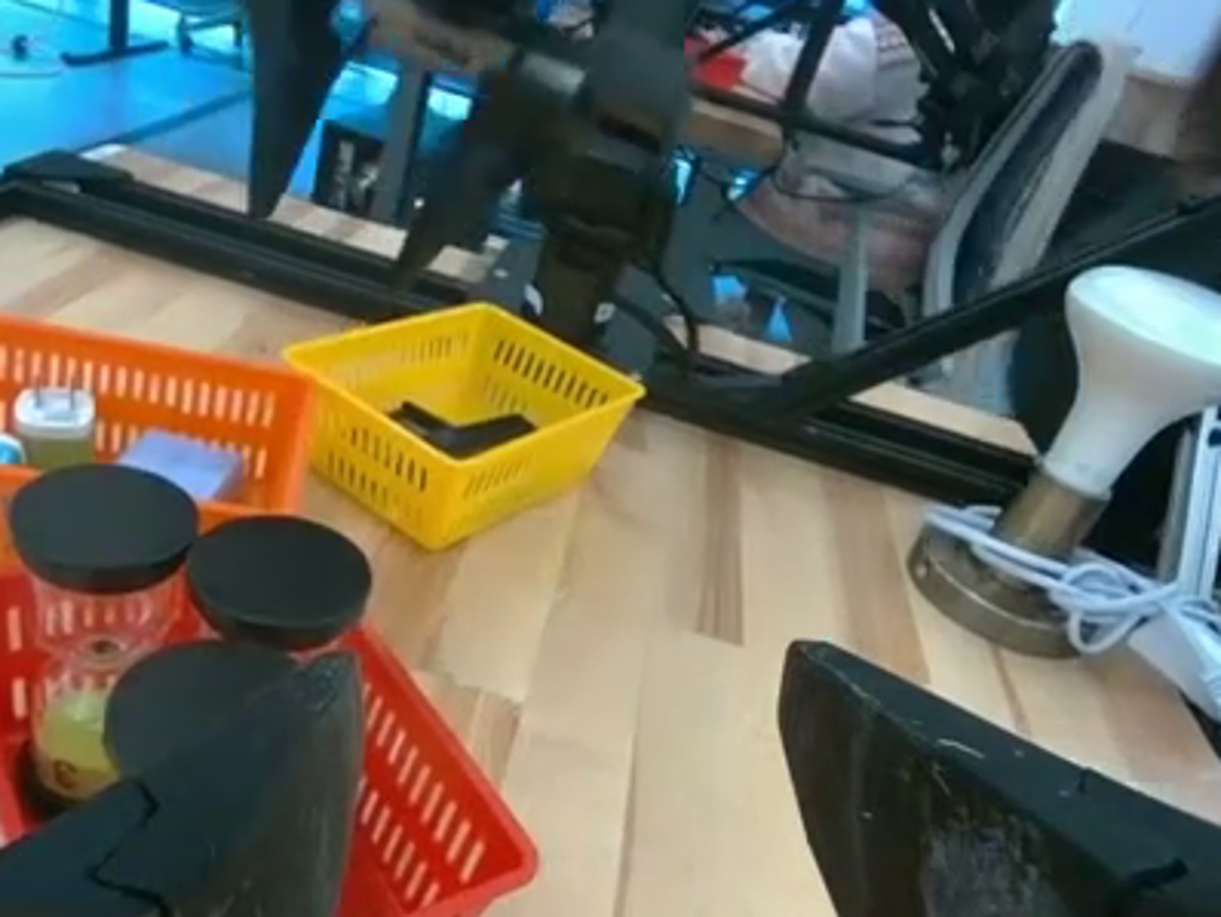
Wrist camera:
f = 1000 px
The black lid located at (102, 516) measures 4.3 cm across.
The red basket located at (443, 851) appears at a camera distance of 27.2 cm.
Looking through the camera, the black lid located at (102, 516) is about 24.7 cm away.
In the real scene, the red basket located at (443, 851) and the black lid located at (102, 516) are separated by 12.7 cm, point to point.
